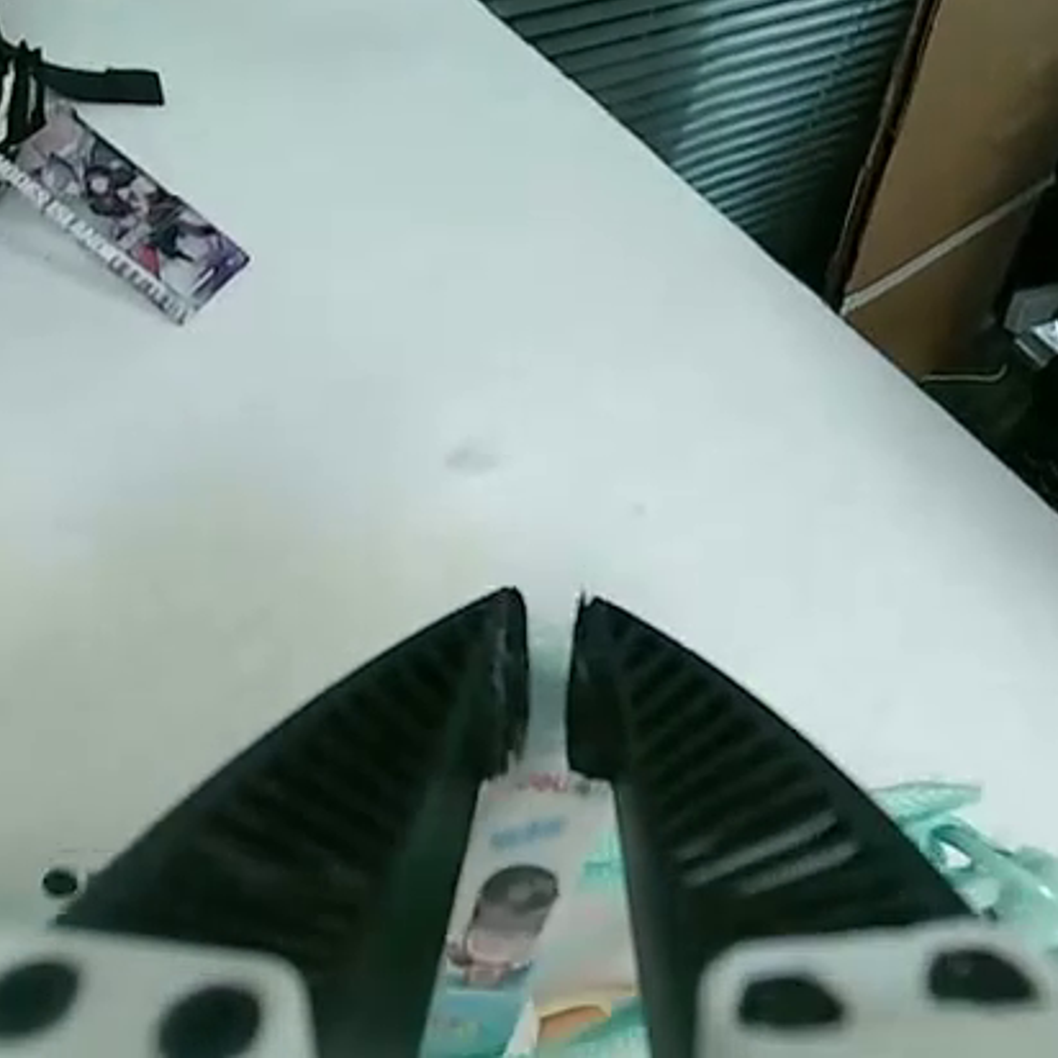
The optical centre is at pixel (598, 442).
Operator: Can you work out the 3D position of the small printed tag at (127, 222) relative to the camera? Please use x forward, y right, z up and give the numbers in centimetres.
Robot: (47.0, -18.9, 8.9)
